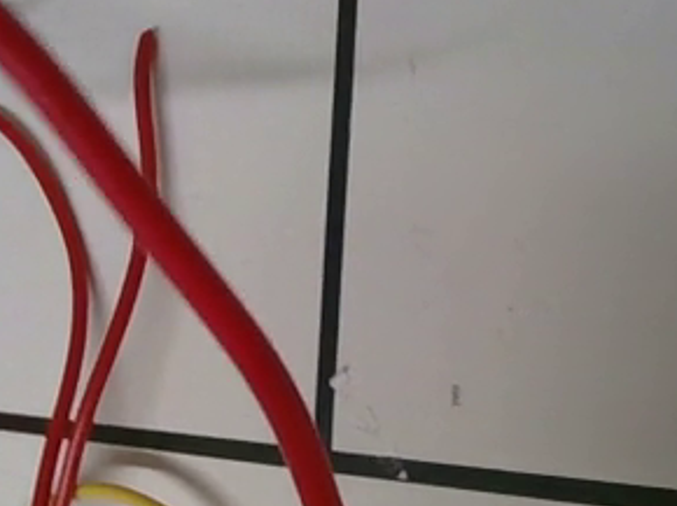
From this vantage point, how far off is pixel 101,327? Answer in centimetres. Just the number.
19.0
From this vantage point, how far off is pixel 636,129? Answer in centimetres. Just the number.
14.5
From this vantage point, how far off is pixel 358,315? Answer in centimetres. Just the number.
16.3
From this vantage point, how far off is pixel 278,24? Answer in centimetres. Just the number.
17.7
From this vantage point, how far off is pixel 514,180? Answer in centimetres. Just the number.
15.3
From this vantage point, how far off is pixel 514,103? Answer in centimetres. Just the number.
15.4
